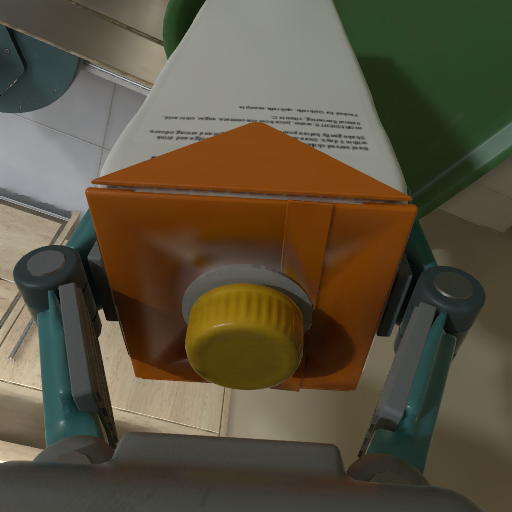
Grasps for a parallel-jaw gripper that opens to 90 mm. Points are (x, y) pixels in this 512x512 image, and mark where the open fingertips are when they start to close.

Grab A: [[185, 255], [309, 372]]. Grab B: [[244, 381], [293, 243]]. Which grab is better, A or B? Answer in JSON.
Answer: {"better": "B", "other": "blocked"}

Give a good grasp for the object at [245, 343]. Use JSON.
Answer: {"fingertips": [[246, 209], [252, 392]]}

